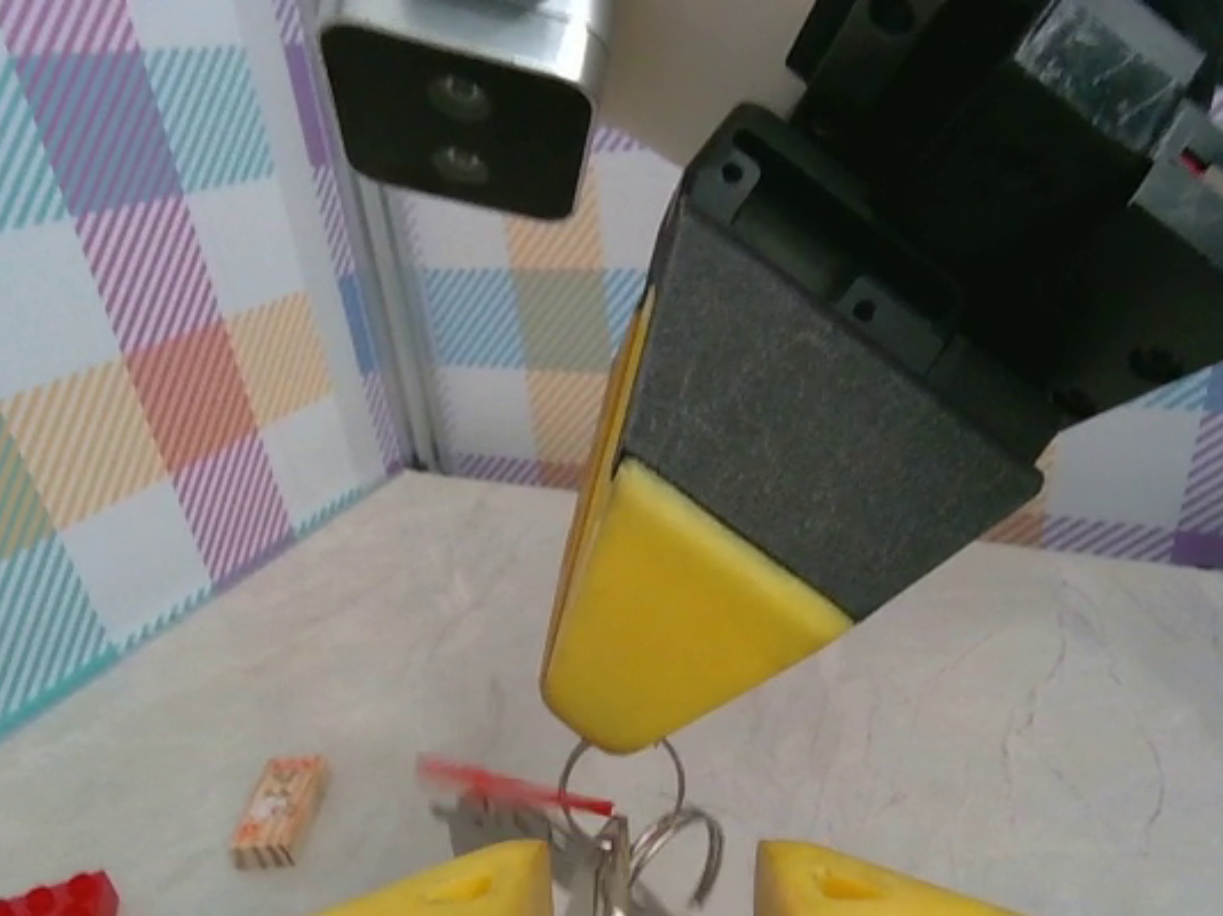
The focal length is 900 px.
Q1. Starting at the middle of the photo, does the path to the small tan block near (280, 809) head towards or away from the left border?
Options: towards | away from
A1. towards

Q2. To set a cup down right next to the small tan block near (280, 809), which side of the image should it go on, right or left?
Options: right | left
A2. left

